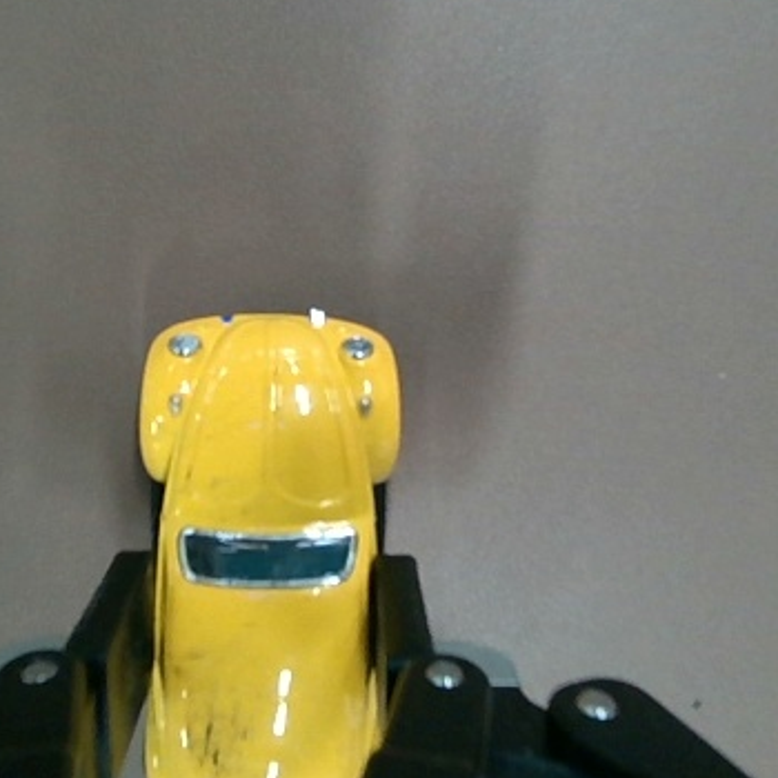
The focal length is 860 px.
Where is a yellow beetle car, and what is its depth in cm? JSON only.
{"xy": [267, 419], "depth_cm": 14.1}
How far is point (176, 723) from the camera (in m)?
0.14
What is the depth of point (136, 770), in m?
0.17
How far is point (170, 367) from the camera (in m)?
0.15
